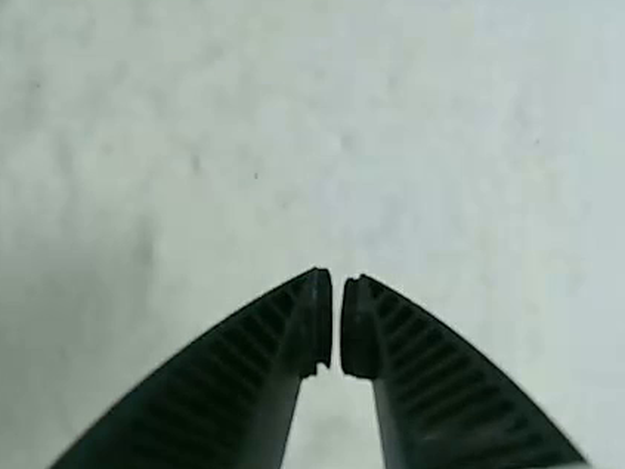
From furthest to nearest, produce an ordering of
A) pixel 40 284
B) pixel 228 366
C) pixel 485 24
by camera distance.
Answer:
pixel 485 24
pixel 40 284
pixel 228 366

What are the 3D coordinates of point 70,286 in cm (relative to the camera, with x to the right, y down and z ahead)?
(-7.5, 1.6, 21.5)

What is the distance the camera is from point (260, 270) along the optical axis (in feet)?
0.74

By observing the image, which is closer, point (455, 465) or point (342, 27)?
point (455, 465)

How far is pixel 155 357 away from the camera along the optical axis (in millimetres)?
210

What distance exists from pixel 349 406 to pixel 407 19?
16.0cm

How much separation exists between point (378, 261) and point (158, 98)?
9.9cm

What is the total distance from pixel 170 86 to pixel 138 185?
4.2 cm

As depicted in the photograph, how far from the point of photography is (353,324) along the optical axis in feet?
0.40

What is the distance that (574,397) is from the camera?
8.82 inches

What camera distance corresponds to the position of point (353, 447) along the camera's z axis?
207mm

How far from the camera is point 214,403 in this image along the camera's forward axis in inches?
3.84

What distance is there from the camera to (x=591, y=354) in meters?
0.23

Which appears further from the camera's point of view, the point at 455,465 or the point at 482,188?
the point at 482,188

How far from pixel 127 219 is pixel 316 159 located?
69 millimetres

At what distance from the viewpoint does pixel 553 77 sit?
274 millimetres

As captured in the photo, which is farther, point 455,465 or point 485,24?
point 485,24

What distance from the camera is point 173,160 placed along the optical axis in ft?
0.78

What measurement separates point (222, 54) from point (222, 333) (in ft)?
0.55

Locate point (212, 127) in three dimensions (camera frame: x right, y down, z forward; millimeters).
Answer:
(-36, -39, 243)

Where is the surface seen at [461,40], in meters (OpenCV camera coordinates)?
(0.063, -0.082, 0.275)

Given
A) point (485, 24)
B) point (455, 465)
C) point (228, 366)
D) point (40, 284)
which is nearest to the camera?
point (455, 465)
